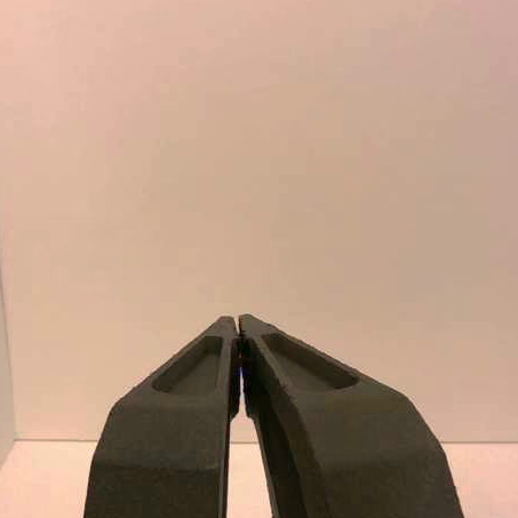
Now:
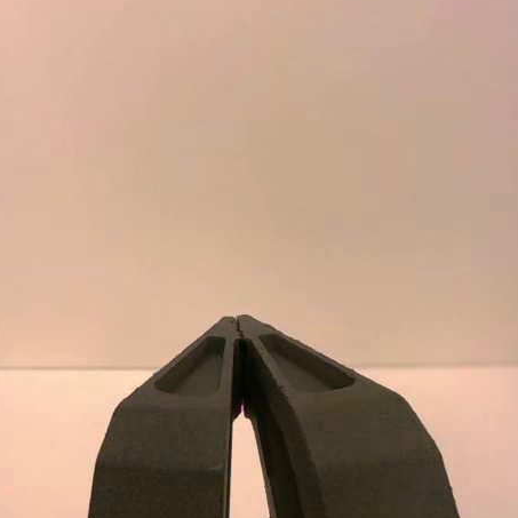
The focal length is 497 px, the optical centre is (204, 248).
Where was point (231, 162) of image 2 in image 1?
[267, 241]
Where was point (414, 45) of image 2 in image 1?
[446, 128]
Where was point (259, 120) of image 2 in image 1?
[294, 201]
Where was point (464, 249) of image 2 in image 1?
[509, 328]
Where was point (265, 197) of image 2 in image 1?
[302, 275]
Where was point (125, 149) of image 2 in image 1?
[164, 228]
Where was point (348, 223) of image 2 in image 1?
[386, 301]
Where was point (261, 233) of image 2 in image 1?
[297, 311]
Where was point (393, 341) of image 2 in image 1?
[438, 423]
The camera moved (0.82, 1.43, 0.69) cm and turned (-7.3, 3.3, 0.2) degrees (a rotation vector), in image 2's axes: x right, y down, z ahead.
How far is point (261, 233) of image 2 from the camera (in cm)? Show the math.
Match in image 1: (297, 311)
Lens distortion: small
With the camera's turn undone = (297, 311) rotated by (7.3, -3.3, -0.2) degrees = (267, 247)
Shift in y = 247 - 233 = 14 px
Pixels from centre = 247 - 248 = -1 px
Depth = (focal length × move down - pixels from centre × move ahead) / shift = (497 × 1.43 - (-1) × 0.69) / 14 = (710.71 - (-0.69)) / 14 = 711.4 / 14 = 50.8 cm
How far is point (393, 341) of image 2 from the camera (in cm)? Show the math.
Match in image 1: (438, 423)
Lens distortion: small
With the camera's turn undone = (438, 423) rotated by (7.3, -3.3, -0.2) degrees = (397, 350)
Shift in y = 350 - 341 = 9 px, too small to triangulate
Estimated depth ≈ 57.5 cm
